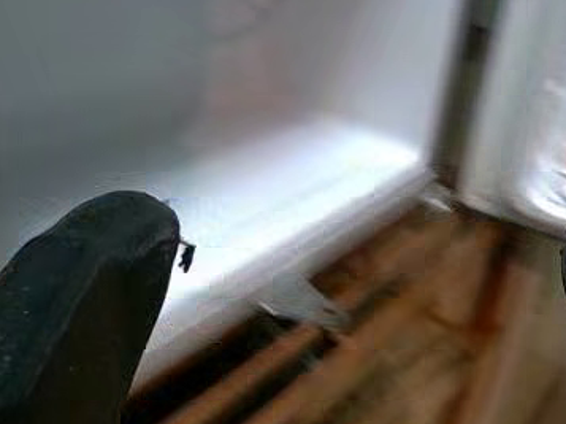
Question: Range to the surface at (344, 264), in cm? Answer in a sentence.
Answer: The surface at (344, 264) is at a depth of 44.7 cm.

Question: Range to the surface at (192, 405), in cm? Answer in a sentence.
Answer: The surface at (192, 405) is at a depth of 34.4 cm.

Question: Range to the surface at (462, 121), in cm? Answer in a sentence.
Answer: The surface at (462, 121) is at a depth of 48.0 cm.

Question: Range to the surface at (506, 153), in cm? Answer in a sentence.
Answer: The surface at (506, 153) is at a depth of 46.3 cm.

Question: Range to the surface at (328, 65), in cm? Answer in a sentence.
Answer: The surface at (328, 65) is at a depth of 51.0 cm.

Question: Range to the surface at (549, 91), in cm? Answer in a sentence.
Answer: The surface at (549, 91) is at a depth of 41.9 cm.

